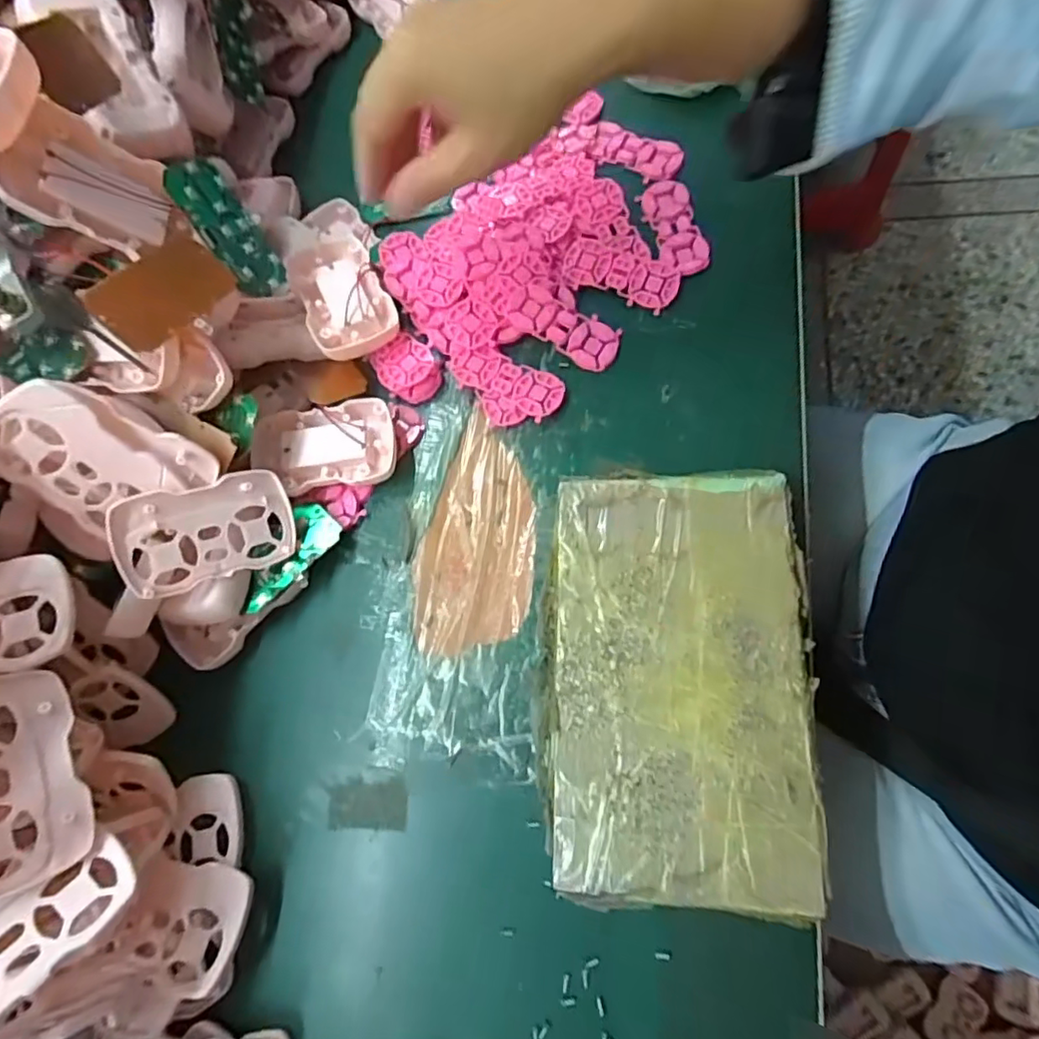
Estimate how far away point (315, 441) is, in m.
0.37
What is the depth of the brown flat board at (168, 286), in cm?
31.3
